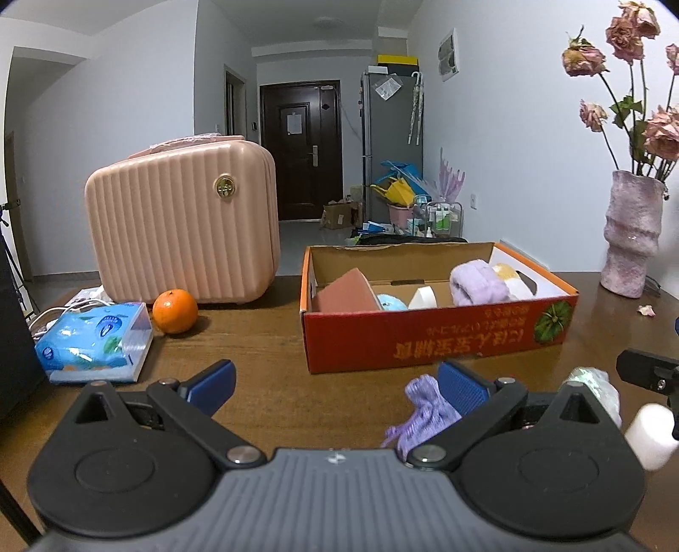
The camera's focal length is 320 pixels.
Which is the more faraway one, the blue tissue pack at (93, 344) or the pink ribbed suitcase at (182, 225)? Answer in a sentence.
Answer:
The pink ribbed suitcase is the farther one.
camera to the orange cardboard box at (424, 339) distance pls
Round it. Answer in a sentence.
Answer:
Its depth is about 12 inches.
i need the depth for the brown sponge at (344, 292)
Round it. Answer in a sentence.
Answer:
The camera is 14 inches from the brown sponge at (344, 292).
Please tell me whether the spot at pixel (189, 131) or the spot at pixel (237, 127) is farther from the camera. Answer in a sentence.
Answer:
My answer is the spot at pixel (237, 127).
